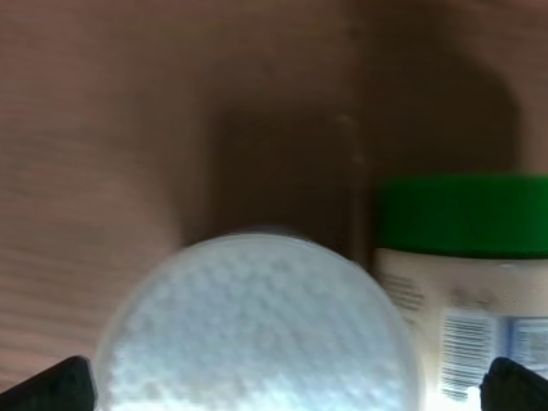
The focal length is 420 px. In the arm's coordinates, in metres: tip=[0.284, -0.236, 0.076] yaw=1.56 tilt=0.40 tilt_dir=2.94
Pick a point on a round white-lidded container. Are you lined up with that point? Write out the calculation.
Round white-lidded container: at (257, 366)
Spot straight below the gripper: (280, 382)
Error right in the picture ≈ -0.005 m
Error up in the picture ≈ 0.003 m
Picture right, in the arm's axes = (cos(yaw), sin(yaw)) = (cos(1.56), sin(1.56)) = (0.011, 1.000)
Picture up, in the arm's axes = (-sin(yaw), cos(yaw)) = (-1.000, 0.011)
Move = error right · picture right + error up · picture up = -0.005 · (0.011, 1.000) + 0.003 · (-1.000, 0.011) = (-0.003, -0.005) m
Goal = tip + move = (0.284, -0.236) + (-0.003, -0.005) = (0.281, -0.241) m
Distance to move = √((-0.003)² + (-0.005)²) = 0.006 m
Lined up (within 0.02 m)? 0.006 < 0.02, so yes
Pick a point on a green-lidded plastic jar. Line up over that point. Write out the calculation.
Green-lidded plastic jar: at (481, 273)
Spot straight below the gripper: (280, 382)
Error right in the picture ≈ 0.059 m
Error up in the picture ≈ 0.021 m
Picture right, in the arm's axes = (cos(yaw), sin(yaw)) = (cos(1.56), sin(1.56)) = (0.011, 1.000)
Picture up, in the arm's axes = (-sin(yaw), cos(yaw)) = (-1.000, 0.011)
Move = error right · picture right + error up · picture up = 0.059 · (0.011, 1.000) + 0.021 · (-1.000, 0.011) = (-0.020, 0.059) m
Goal = tip + move = (0.284, -0.236) + (-0.020, 0.059) = (0.264, -0.177) m
Distance to move = √((-0.020)² + 0.059²) = 0.062 m
Lined up already (within 0.02 m)? 0.062 ≥ 0.02, so no
